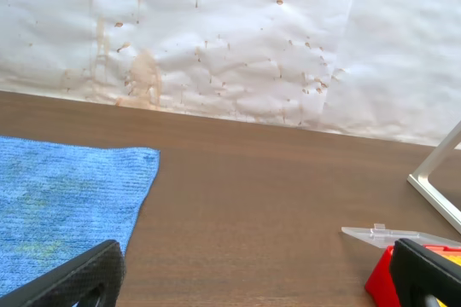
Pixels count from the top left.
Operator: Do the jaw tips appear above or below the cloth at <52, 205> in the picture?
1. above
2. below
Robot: 2
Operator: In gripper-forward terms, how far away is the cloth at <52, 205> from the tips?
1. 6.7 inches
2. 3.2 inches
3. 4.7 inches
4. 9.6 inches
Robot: 1
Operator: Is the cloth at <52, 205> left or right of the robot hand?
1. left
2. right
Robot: 1
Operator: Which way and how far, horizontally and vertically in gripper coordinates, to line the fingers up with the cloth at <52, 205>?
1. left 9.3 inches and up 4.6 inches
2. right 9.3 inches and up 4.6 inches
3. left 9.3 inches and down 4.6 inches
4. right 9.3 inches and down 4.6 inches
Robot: 3
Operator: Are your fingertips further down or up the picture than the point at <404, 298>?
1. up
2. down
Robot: 1
